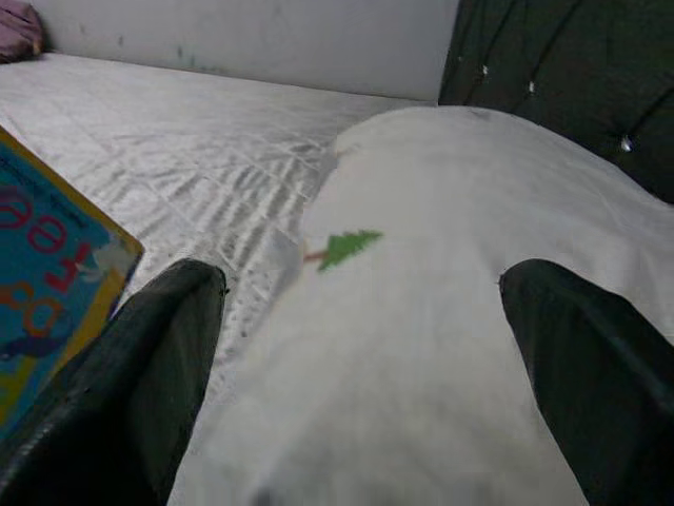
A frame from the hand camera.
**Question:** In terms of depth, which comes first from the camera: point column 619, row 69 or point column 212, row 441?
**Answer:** point column 212, row 441

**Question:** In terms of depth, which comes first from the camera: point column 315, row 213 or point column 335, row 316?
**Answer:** point column 335, row 316

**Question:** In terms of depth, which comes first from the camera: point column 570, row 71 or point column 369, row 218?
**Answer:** point column 369, row 218

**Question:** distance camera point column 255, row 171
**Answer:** 716 mm

